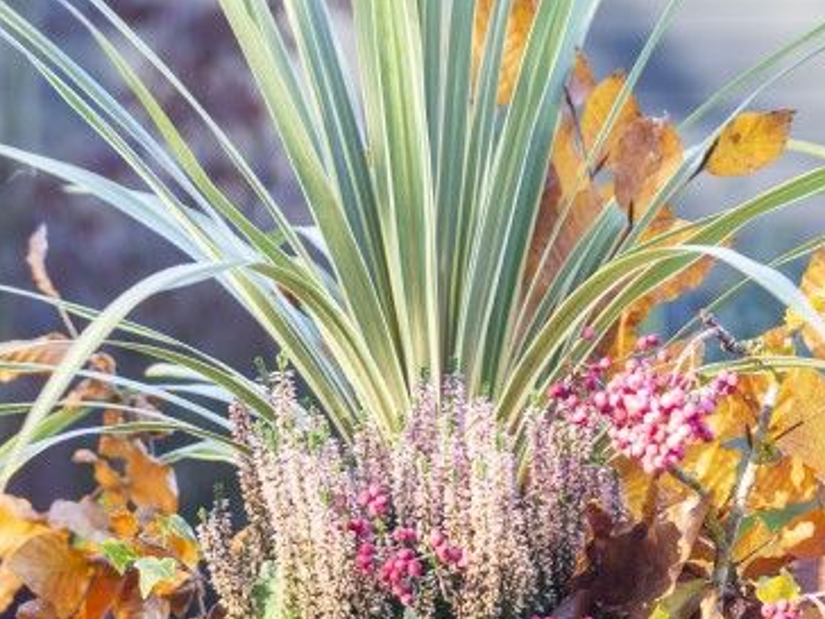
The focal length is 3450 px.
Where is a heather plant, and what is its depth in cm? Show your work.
Location: (395, 540)
Endpoints: (223, 604), (599, 463)
Apparent span = √((599 - 223)² + (604 - 463)²) = 402 px
True span ≈ 26.3 cm
Depth = focal length × true span / apparent span = 3450 × 26.3 / 402 = 225.7 cm
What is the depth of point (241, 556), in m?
2.312
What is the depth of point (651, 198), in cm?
240.1
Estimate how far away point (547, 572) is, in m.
2.276
